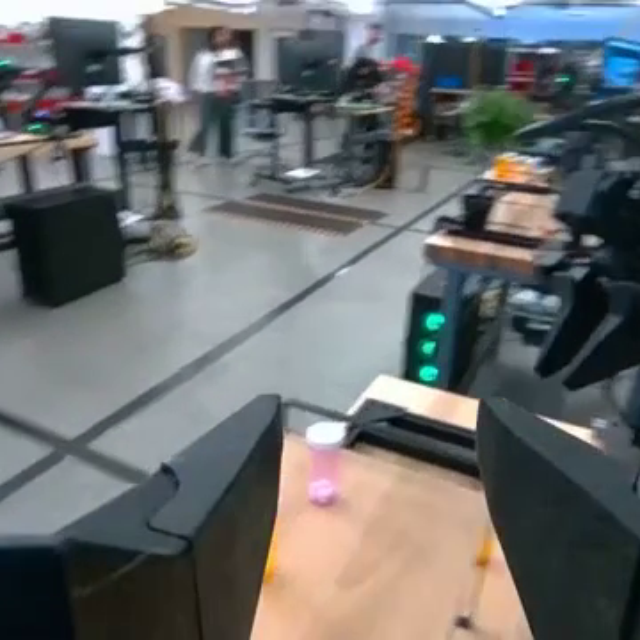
How much reach is still needed along the approach axis to get level with the white cap near (324, 432) in centimetres? Format: JSON
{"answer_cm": 28.9}

Looking at this frame, should the TCP go left to align with the white cap near (324, 432)? Format: JSON
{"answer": true}

